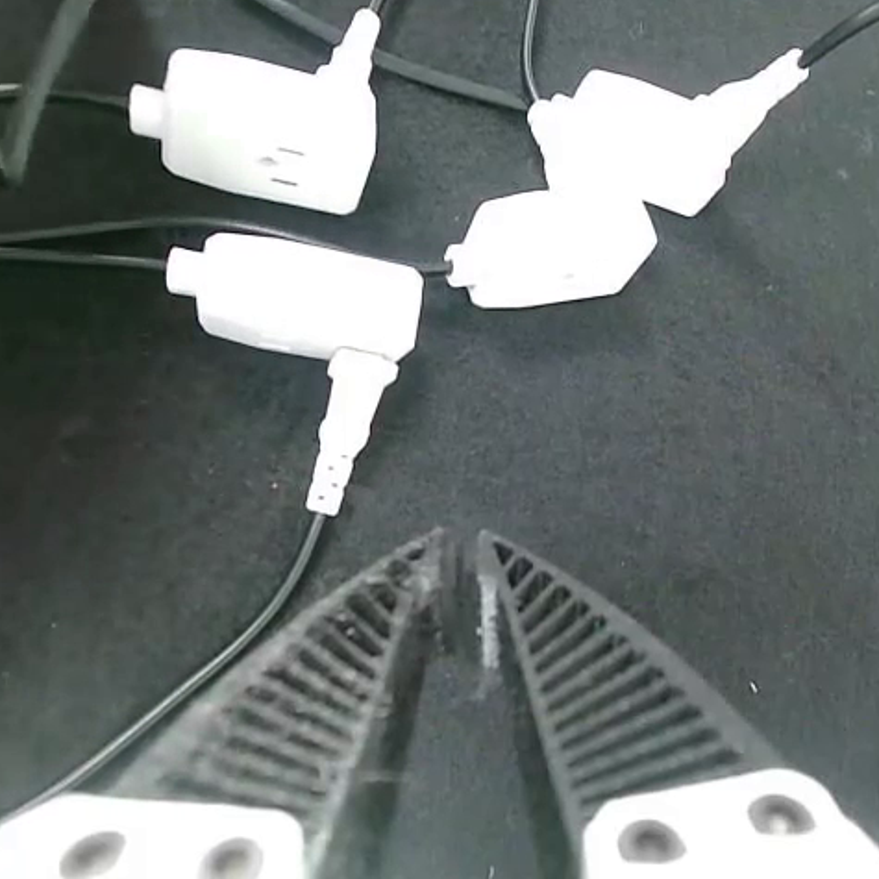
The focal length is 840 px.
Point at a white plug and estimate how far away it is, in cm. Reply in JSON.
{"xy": [250, 128], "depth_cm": 19.2}
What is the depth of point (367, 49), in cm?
22.4
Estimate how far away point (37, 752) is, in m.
0.17
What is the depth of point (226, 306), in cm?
17.8
